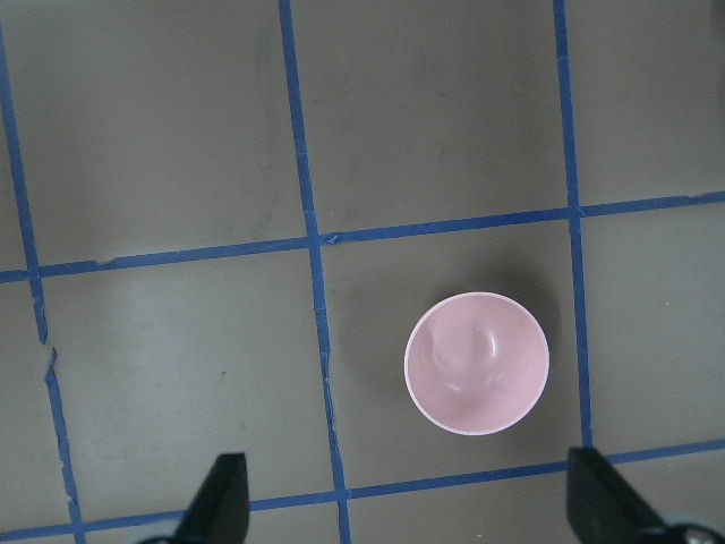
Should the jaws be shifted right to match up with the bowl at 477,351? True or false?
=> true
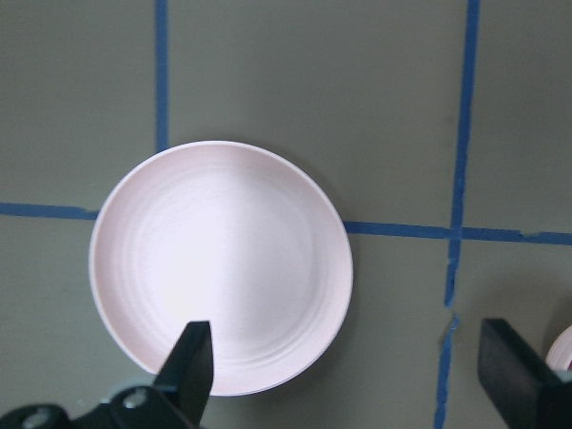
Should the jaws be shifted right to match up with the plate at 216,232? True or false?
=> false
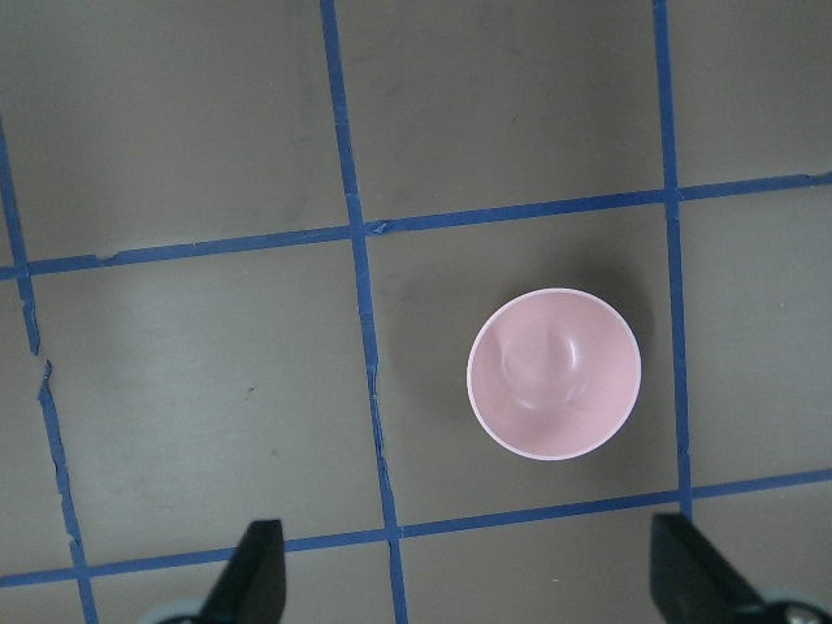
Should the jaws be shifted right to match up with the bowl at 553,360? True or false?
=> true
